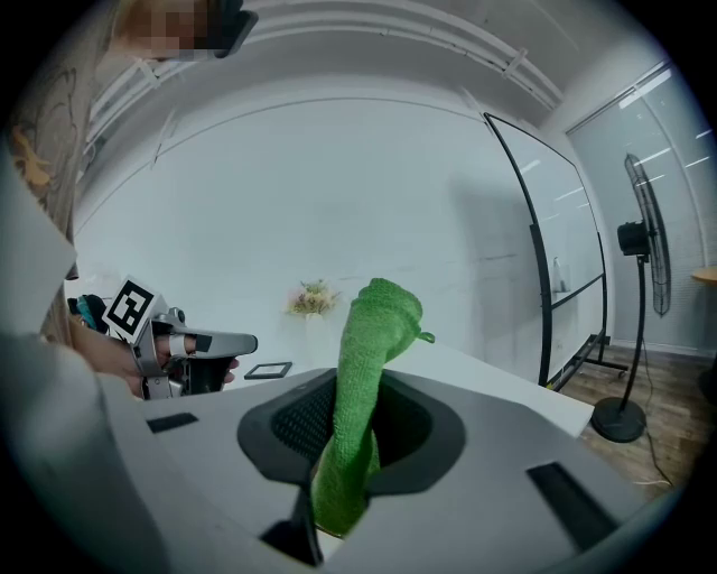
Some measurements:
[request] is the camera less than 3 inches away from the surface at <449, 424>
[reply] yes
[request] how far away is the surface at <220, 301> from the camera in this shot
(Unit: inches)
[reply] 23.9
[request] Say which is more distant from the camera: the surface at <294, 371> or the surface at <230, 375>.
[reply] surface at <294, 371>
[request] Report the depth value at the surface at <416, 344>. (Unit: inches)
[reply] 25.4
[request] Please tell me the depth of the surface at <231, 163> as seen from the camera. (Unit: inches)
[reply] 25.2
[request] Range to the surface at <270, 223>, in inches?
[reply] 25.5
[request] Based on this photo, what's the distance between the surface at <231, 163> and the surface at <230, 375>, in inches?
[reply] 39.6
